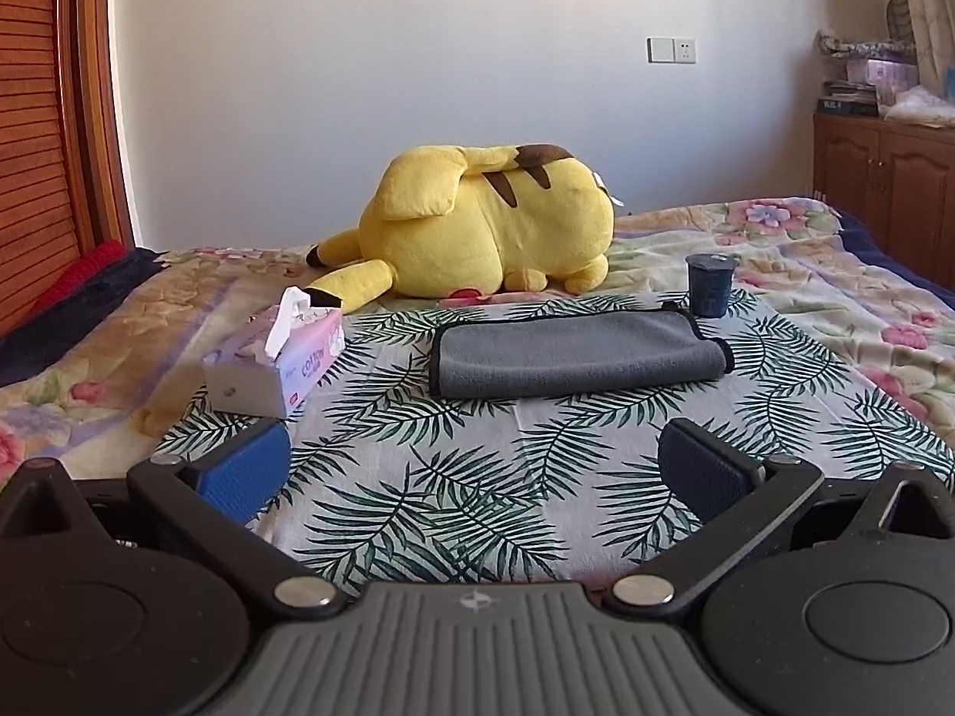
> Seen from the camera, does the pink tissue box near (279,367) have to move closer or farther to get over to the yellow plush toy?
Farther
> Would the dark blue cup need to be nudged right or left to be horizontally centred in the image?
Left
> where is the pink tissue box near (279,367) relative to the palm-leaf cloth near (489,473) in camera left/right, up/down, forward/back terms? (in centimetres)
Left 17.9 centimetres; up 6.6 centimetres; forward 6.8 centimetres
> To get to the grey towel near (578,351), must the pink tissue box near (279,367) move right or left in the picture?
Right
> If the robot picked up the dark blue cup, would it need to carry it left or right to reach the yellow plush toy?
Left
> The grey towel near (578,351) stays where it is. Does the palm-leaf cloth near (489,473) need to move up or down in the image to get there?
Up
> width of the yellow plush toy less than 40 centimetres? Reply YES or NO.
YES
